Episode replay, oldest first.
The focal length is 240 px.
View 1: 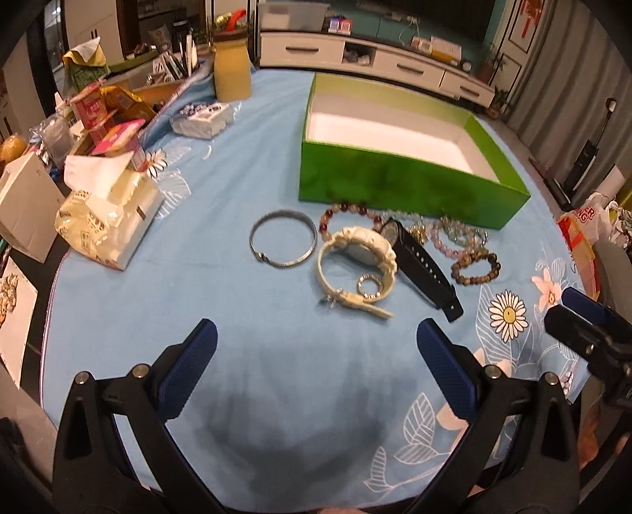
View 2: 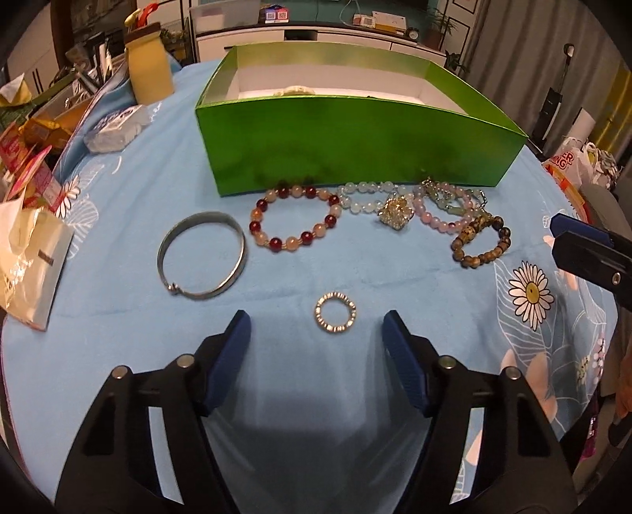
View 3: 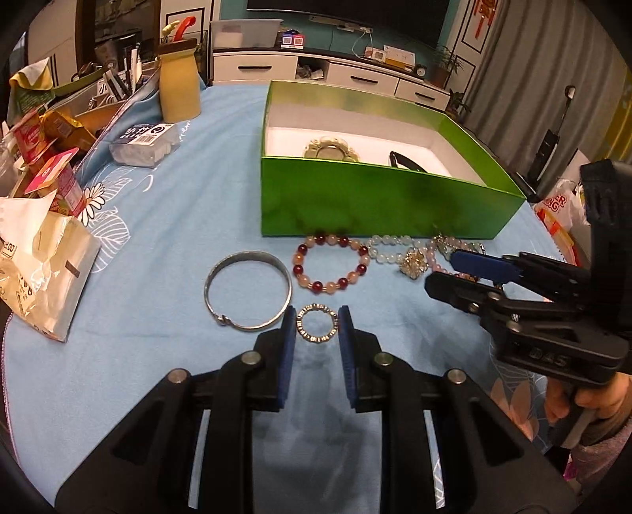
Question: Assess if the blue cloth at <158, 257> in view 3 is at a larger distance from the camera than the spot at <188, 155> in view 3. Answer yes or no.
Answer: no

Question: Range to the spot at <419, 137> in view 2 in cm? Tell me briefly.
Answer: Roughly 14.7 centimeters.

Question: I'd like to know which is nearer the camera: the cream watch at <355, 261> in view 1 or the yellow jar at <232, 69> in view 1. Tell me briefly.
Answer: Closer: the cream watch

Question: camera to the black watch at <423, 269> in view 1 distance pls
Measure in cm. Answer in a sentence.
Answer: Its depth is about 19.0 centimeters.

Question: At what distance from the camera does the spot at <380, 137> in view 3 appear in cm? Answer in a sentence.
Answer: It's 34.2 centimeters away.

